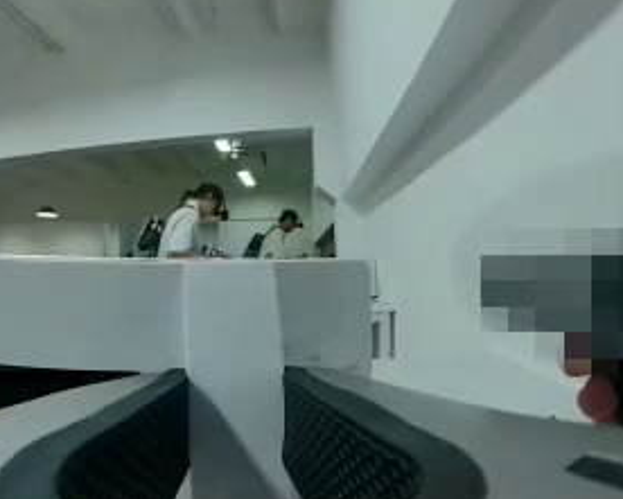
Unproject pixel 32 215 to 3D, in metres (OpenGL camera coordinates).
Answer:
(-4.391, 0.432, -4.259)

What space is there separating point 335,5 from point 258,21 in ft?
3.889

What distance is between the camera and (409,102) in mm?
1016

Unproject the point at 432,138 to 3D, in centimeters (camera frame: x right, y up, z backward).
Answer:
(45.0, 39.0, -120.4)

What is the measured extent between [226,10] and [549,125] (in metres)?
2.949

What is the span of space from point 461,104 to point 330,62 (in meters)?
1.980

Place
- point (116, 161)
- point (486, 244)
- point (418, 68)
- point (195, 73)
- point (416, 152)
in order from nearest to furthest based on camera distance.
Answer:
point (418, 68) < point (486, 244) < point (416, 152) < point (195, 73) < point (116, 161)

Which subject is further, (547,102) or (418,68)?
(418,68)

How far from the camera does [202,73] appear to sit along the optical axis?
271.4cm

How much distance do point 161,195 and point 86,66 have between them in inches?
86.87

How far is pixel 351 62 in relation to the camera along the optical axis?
66.67 inches

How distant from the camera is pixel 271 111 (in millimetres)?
2733

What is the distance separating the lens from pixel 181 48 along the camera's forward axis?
270.6cm

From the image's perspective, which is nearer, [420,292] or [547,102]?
[547,102]

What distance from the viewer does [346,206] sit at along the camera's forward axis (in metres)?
2.689

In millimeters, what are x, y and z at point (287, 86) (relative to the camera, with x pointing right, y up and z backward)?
(-167, 1399, -2736)

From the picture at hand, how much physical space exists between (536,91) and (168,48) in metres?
3.194

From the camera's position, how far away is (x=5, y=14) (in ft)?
6.149

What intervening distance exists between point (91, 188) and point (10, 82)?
6.851ft

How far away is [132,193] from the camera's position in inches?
178.53

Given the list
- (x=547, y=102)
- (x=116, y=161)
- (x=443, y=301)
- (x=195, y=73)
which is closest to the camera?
(x=547, y=102)

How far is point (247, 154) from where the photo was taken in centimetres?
498.3
